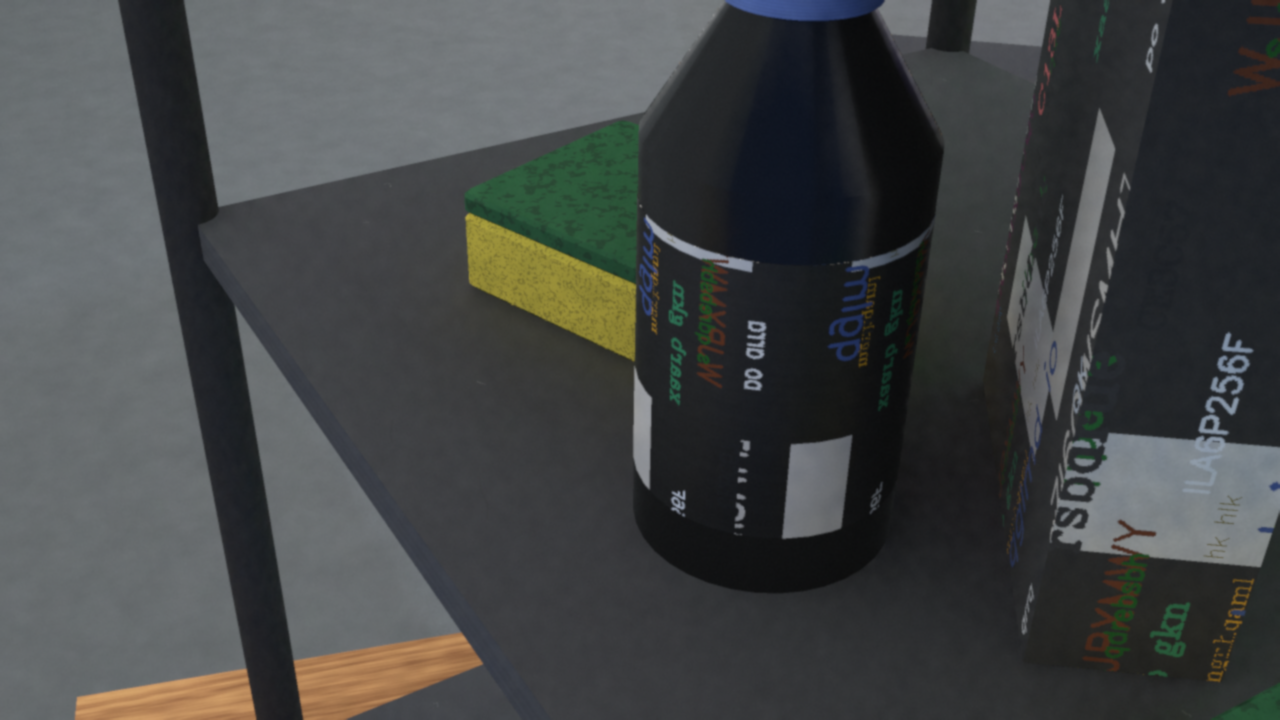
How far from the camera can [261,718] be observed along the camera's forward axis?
1.777 feet

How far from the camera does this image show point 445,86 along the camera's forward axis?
3.03 m

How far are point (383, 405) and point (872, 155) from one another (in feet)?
0.50

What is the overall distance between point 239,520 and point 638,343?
0.25 metres

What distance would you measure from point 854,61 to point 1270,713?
127 millimetres

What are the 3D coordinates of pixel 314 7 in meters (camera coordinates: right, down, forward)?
(-0.804, -0.871, 3.449)

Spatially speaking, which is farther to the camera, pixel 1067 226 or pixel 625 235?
pixel 625 235

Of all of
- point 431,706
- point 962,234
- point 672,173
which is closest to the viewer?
point 672,173

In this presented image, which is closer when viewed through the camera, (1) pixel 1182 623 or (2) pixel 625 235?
(1) pixel 1182 623

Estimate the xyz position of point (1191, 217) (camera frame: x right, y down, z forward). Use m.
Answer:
(0.087, -0.022, 0.220)

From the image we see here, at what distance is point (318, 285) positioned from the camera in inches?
15.57

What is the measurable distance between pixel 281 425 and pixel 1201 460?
1.83 m

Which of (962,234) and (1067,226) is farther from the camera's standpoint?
(962,234)

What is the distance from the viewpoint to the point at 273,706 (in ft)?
1.76

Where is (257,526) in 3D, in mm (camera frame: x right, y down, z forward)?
(-135, 59, 491)

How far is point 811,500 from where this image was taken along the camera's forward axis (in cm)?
27.8

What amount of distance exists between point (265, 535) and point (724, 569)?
0.26m

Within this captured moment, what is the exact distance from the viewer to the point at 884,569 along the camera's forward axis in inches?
11.71

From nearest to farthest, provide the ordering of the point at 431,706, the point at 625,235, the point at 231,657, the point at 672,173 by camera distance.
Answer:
the point at 672,173 → the point at 625,235 → the point at 431,706 → the point at 231,657

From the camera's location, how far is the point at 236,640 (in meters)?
1.61

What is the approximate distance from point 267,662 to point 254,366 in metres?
1.63

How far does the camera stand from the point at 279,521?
178.9cm

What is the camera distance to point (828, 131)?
0.792 feet
